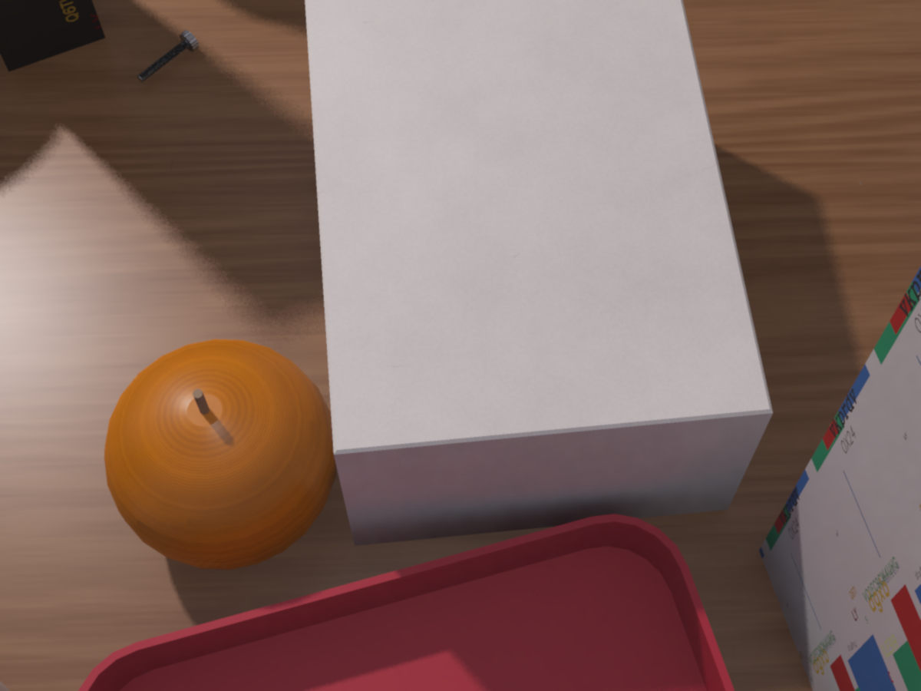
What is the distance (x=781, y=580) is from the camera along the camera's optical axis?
1.263ft

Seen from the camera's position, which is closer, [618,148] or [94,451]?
[618,148]

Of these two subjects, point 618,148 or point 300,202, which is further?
point 300,202

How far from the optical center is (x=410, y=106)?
0.385 m

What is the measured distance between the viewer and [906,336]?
26.9 centimetres

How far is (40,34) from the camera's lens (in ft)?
1.540

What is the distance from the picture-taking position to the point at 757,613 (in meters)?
0.392

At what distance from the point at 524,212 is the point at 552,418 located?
59 mm

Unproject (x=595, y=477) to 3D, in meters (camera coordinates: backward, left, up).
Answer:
(-0.371, -0.036, -0.035)

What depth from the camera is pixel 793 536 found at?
0.366 metres

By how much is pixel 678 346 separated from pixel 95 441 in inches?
6.99

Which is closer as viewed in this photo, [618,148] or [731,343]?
[731,343]

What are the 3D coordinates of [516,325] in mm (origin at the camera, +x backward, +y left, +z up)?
(-354, -14, 5)

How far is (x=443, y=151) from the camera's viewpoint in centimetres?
37.8

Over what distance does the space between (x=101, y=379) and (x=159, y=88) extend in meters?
0.109

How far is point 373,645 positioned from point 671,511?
0.303 ft

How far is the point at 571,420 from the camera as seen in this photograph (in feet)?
1.124

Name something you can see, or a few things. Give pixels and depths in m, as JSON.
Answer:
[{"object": "bolt", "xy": [173, 53], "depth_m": 0.476}]
